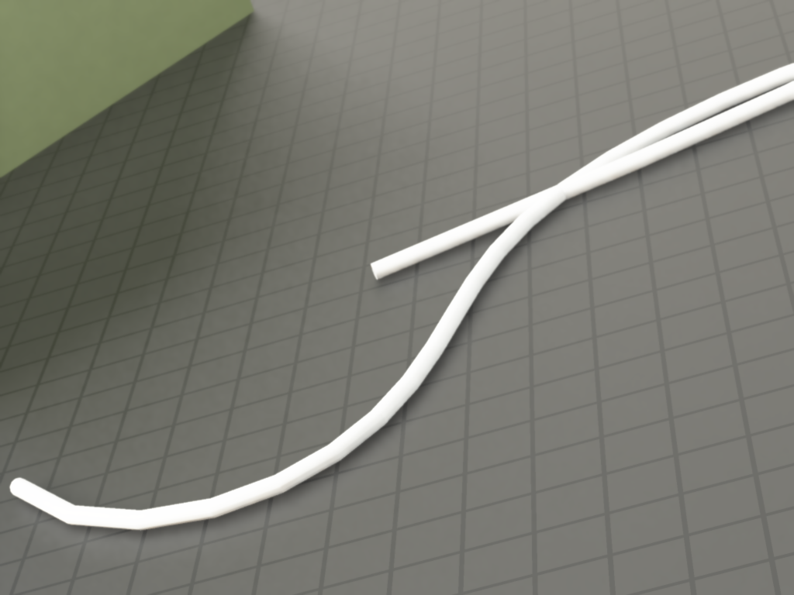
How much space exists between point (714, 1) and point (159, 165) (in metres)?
0.157

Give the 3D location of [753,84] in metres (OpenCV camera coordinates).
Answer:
(0.082, -0.049, 0.520)

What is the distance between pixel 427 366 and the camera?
17.78 inches

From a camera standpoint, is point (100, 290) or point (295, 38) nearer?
point (100, 290)

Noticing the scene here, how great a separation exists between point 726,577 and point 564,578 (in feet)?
0.095

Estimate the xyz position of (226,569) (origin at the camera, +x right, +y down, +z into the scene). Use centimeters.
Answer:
(-3.1, 5.0, 41.2)

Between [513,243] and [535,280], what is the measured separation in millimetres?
18

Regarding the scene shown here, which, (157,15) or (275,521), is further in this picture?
(157,15)

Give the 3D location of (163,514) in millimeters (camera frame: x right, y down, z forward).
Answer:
(-45, 42, 432)

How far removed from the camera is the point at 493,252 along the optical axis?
48.6 cm

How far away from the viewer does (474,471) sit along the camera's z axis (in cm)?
41.3

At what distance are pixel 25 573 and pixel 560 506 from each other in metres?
0.111

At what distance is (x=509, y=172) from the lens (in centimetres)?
53.2

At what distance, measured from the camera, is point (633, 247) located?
47.3 centimetres

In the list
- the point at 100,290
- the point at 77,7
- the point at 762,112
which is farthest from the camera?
the point at 77,7

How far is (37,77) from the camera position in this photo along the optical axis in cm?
66.1

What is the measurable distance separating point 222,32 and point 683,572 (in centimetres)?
38.3

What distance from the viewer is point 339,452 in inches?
17.00

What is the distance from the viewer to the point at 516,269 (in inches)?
19.03

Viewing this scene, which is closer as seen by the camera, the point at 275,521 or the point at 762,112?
the point at 275,521

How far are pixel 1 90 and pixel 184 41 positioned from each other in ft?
0.228

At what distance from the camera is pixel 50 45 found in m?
0.664

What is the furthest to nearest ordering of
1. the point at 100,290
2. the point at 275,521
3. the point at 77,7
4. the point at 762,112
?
the point at 77,7, the point at 100,290, the point at 762,112, the point at 275,521
